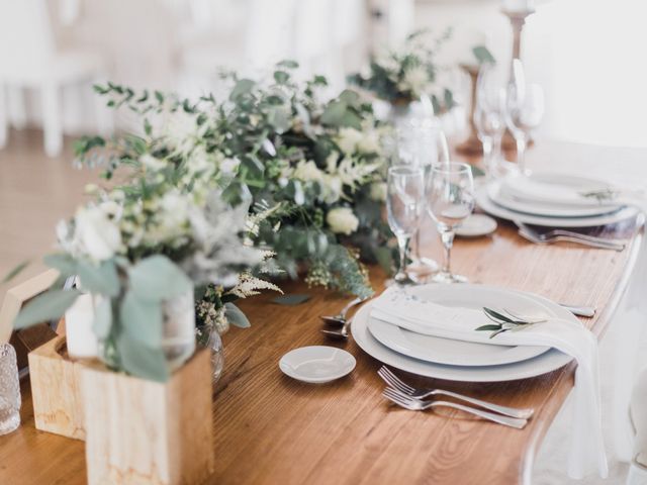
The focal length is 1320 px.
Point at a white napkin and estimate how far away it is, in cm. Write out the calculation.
Pixel: (531, 334)
Edges: (389, 288), (599, 411)
Span in pixels = √((599 - 389)² + (411 - 288)²) = 243 px
True span ≈ 31.5 cm
Distance from the camera = focal length · true span / span in pixels = 1320 · 31.5 / 243 = 171.1 cm
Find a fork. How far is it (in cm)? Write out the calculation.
Pixel: (442, 392)
Edges: (377, 372), (529, 416)
Span in pixels = √((529 - 377)² + (416 - 372)²) = 158 px
True span ≈ 19.9 cm
Distance from the camera = focal length · true span / span in pixels = 1320 · 19.9 / 158 = 166.3 cm
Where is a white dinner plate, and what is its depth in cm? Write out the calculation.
Pixel: (463, 372)
Edges: (356, 342), (570, 358)
Span in pixels = √((570 - 356)² + (358 - 342)²) = 215 px
True span ≈ 27.4 cm
Distance from the camera = focal length · true span / span in pixels = 1320 · 27.4 / 215 = 168.2 cm
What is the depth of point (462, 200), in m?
1.951
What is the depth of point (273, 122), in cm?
205.1
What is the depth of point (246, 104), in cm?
209.8
